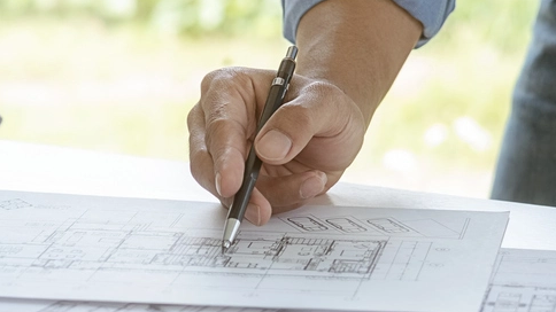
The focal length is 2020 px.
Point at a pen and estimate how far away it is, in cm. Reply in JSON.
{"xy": [253, 150], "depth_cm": 129.5}
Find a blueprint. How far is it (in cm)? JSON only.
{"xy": [198, 256], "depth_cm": 122.0}
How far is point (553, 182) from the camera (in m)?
1.689
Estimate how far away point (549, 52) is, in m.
1.670
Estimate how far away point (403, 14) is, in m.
1.507
